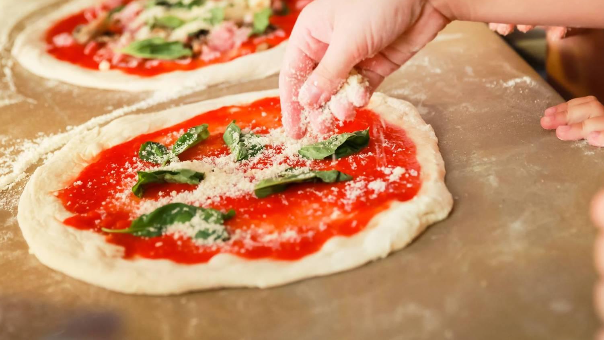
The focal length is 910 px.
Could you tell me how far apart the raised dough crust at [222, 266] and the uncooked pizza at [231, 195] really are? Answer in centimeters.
6.0 cm
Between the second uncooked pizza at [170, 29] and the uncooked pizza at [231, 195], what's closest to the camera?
The uncooked pizza
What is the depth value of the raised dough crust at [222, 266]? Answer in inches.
19.8 in
